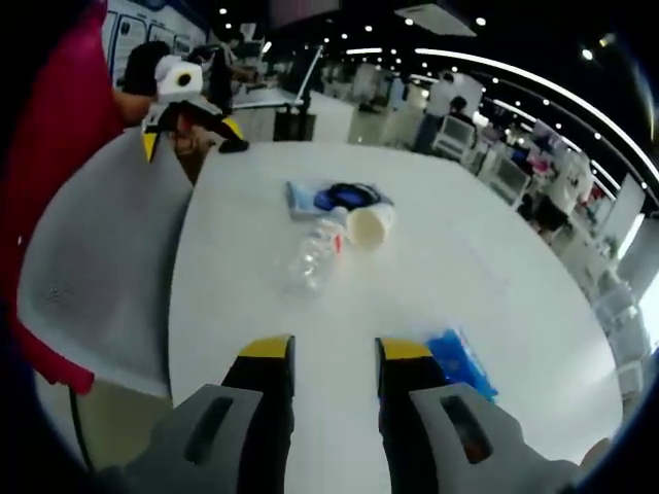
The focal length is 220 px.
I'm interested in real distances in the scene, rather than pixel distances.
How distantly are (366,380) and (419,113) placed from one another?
16.698ft

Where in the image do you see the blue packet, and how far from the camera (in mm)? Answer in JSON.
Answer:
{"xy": [461, 362], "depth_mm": 198}

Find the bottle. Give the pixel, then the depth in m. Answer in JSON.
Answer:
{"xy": [317, 250], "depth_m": 0.268}

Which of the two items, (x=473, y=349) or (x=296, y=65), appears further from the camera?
(x=296, y=65)

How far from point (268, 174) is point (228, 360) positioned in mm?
429

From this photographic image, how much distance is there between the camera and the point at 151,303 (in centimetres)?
20.2

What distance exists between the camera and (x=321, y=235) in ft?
0.949

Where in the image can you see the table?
(246, 340)

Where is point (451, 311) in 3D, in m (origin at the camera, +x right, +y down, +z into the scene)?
(0.182, 0.108, 0.295)

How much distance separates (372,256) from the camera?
1.161 feet

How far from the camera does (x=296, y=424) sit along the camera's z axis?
0.156m

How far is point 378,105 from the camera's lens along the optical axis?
458.8 cm

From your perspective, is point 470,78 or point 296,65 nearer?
point 296,65

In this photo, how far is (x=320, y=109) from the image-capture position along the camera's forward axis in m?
1.819

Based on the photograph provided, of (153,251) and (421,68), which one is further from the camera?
(421,68)

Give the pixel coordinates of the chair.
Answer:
(104, 268)

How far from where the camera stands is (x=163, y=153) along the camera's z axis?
303 mm

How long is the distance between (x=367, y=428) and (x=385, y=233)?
0.267 metres

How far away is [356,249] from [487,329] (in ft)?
0.874

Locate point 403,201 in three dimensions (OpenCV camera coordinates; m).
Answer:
(0.171, -0.103, 0.524)

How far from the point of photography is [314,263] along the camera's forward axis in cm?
25.5
